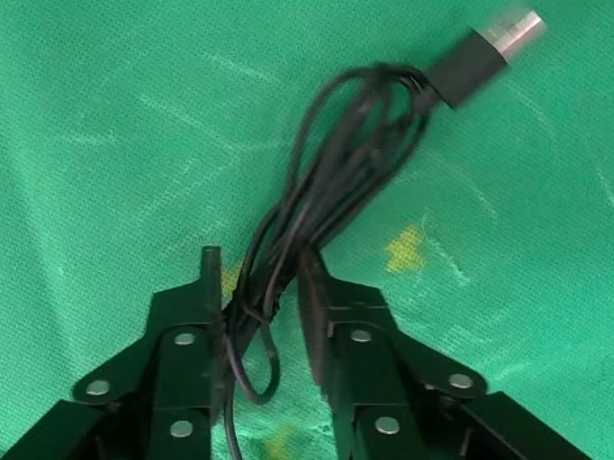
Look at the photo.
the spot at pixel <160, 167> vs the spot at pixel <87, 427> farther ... The spot at pixel <160, 167>.
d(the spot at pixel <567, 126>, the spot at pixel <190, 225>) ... 4.8 inches.
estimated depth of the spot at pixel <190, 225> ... 6.7 inches.
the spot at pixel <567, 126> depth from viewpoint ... 7.5 inches.
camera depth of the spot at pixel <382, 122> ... 6.9 inches.
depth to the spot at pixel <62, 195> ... 6.4 inches.
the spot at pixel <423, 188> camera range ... 7.3 inches.
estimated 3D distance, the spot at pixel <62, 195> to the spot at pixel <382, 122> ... 3.8 inches.
